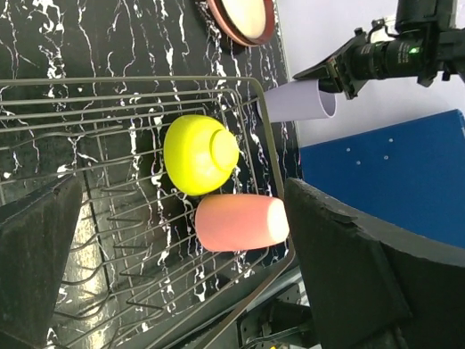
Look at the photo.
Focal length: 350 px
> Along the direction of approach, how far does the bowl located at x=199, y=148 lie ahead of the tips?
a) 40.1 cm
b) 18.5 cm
b)
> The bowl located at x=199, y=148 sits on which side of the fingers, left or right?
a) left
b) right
b)
